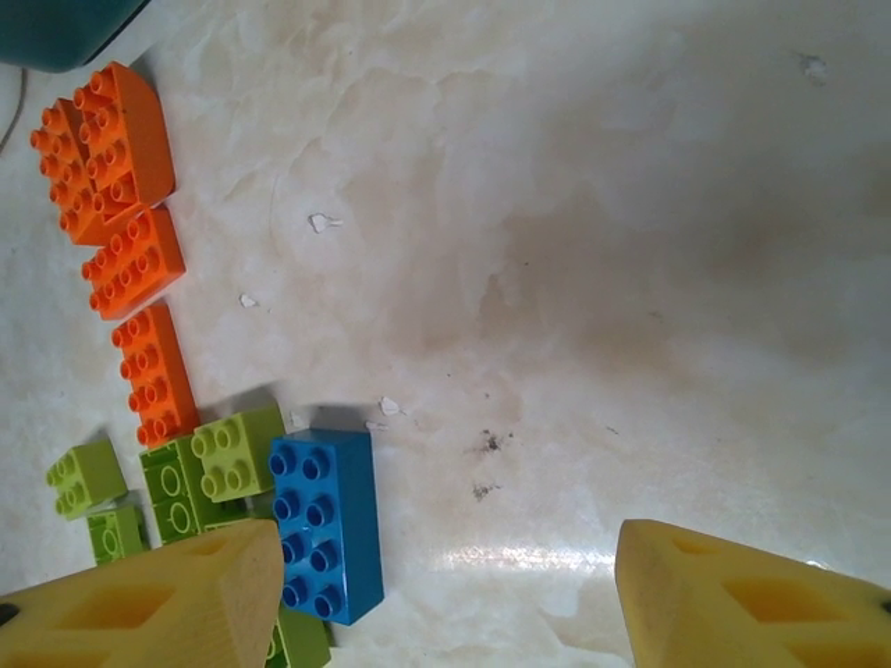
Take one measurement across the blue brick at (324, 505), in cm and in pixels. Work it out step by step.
Real span ≈ 6.6 cm
Opposite edges: (318, 429), (335, 622)
Span in pixels = √((335 - 318)² + (622 - 429)²) = 194 px
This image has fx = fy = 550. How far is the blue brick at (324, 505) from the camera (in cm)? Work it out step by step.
Distance = focal length · real span / span in pixels = 550 · 6.6 / 194 = 18.7 cm
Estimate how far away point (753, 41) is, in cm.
12.7
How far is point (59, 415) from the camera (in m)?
0.326
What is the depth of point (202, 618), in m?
0.066
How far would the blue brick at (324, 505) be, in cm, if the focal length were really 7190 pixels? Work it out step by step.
Distance = focal length · real span / span in pixels = 7190 · 6.6 / 194 = 244.6 cm
